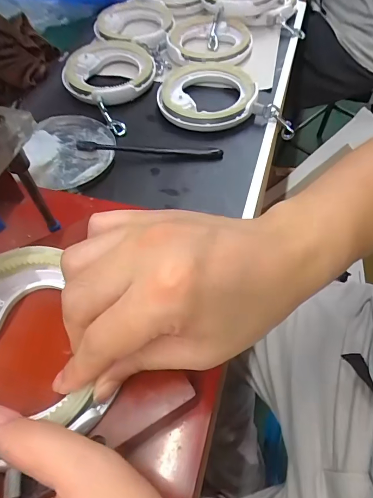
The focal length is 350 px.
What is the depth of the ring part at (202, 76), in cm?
48.0
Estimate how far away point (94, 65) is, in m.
0.50
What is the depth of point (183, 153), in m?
0.42
